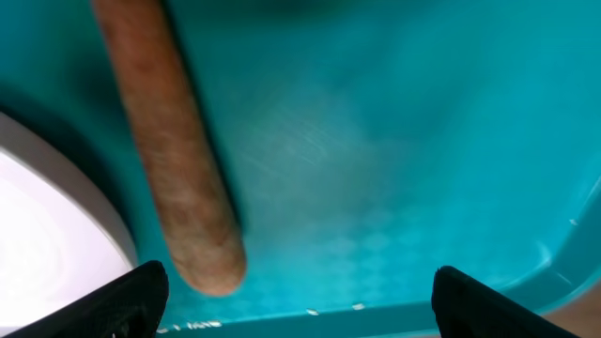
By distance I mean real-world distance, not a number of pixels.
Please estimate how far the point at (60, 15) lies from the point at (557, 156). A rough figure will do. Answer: 186 millimetres.
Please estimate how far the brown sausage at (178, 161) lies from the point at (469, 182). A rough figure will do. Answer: 120 millimetres.
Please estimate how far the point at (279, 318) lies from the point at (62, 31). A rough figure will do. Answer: 185 millimetres.
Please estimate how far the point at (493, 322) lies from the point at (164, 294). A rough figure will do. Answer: 90 millimetres.
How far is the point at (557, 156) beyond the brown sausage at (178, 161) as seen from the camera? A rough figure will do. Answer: 33 millimetres.
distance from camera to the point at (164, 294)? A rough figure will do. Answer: 95 millimetres.
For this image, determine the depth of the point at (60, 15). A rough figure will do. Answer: 85 millimetres.
